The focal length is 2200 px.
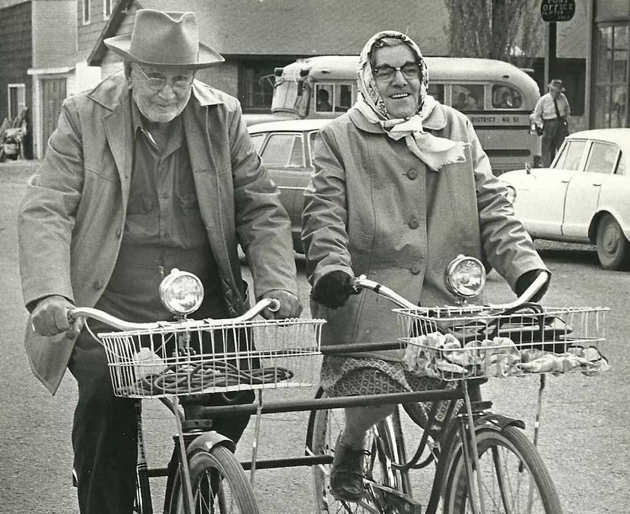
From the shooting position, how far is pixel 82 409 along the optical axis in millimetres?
6831

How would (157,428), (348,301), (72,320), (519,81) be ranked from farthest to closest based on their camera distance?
(519,81)
(157,428)
(348,301)
(72,320)

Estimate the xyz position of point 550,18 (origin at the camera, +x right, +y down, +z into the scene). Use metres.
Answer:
(4.53, -4.58, 42.30)

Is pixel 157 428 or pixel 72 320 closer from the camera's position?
pixel 72 320

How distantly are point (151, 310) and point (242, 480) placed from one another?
159 centimetres

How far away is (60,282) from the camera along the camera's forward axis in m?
6.45

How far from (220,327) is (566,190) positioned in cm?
2027

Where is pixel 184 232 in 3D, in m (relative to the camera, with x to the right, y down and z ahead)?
(-0.43, -0.08, 7.22)

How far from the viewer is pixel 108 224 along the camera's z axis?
702 centimetres

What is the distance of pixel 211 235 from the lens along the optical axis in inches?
281

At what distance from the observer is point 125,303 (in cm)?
723

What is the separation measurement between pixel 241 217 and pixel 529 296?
4.40ft

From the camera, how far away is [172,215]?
23.5ft

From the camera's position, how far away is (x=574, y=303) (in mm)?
20096

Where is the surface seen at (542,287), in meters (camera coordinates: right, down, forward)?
(0.69, 0.09, 6.66)

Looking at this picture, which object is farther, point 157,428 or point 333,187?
point 157,428

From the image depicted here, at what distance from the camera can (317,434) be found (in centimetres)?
847

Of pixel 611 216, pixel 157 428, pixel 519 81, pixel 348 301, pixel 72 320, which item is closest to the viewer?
pixel 72 320

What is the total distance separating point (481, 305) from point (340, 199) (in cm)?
86

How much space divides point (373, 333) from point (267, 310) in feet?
2.68

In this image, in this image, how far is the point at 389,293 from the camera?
6472 mm

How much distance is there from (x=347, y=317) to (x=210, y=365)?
4.99 feet

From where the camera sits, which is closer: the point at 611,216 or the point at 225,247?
the point at 225,247
